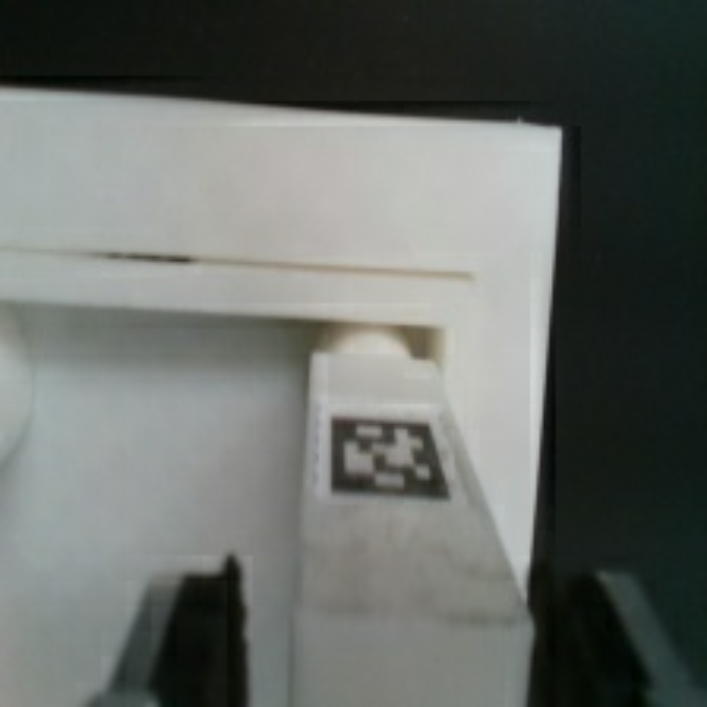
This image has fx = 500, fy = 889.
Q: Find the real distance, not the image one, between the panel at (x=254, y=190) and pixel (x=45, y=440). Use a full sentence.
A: Pixel (x=45, y=440) lies at a distance from the panel at (x=254, y=190) of about 8.8 cm.
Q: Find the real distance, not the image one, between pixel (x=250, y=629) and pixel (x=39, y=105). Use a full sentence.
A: Pixel (x=39, y=105) lies at a distance from pixel (x=250, y=629) of about 10.5 cm.
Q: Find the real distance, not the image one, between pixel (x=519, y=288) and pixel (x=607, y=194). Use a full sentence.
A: Pixel (x=607, y=194) lies at a distance from pixel (x=519, y=288) of about 4.8 cm.
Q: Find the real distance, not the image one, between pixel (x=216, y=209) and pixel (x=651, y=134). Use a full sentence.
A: Pixel (x=651, y=134) lies at a distance from pixel (x=216, y=209) of about 12.7 cm.
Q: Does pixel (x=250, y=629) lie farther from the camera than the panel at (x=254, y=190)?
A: yes
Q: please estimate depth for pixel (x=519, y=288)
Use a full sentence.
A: Looking through the camera, pixel (x=519, y=288) is about 12.5 cm away.
